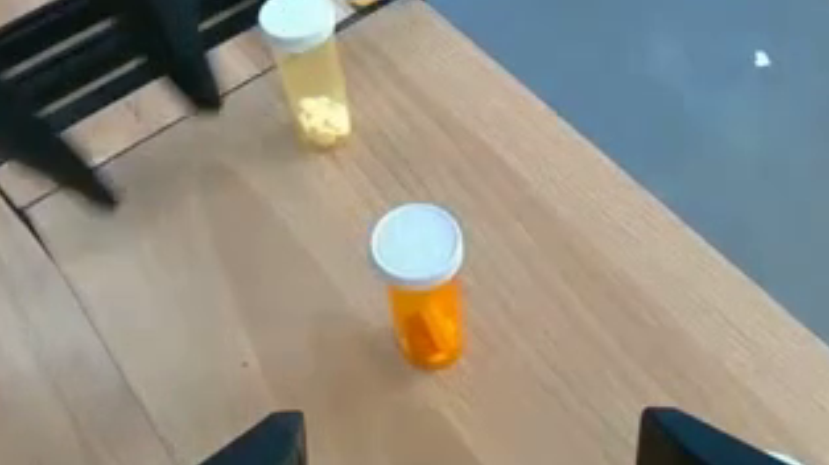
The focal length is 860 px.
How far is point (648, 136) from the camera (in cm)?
160.2
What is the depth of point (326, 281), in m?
0.314
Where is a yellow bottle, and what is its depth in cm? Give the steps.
Position in the image: (304, 59)
Edges: (279, 71), (342, 63)
Size in the image = sqrt((342 - 279)^2 + (71 - 63)^2) = 64 px
Physical size: about 2.4 cm
Distance from the camera = focal length * physical size / size in the image = 860 * 2.4 / 64 = 32.2 cm
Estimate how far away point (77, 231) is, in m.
0.340
